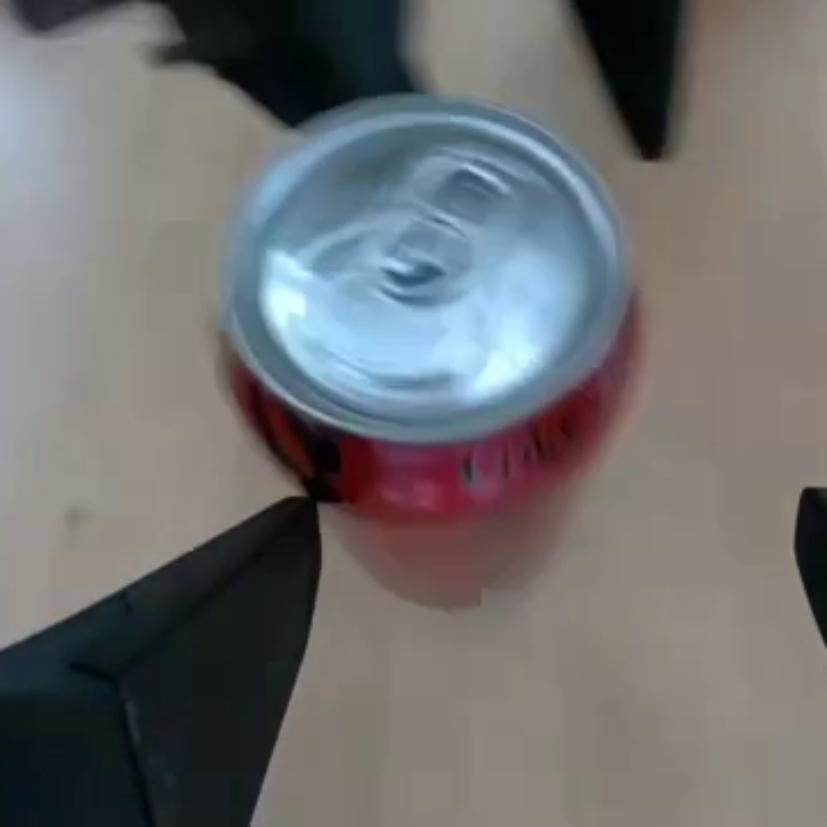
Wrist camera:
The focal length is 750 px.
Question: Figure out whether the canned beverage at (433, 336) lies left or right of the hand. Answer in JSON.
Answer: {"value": "left"}

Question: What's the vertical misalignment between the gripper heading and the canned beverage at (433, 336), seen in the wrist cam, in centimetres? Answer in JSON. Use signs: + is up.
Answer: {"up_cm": 3.0}

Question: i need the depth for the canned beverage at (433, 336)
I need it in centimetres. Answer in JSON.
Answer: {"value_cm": 10.1}

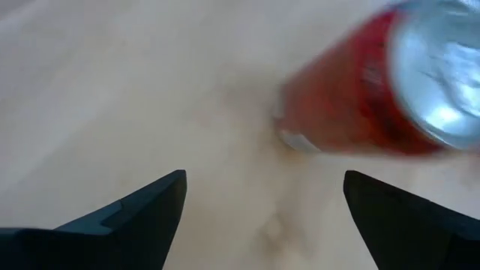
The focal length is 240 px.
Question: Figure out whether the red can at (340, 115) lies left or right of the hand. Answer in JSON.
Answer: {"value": "right"}

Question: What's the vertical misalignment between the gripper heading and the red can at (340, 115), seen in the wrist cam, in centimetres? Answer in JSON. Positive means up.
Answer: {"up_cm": 2.8}

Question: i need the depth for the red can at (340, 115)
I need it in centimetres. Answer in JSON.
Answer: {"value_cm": 10.6}

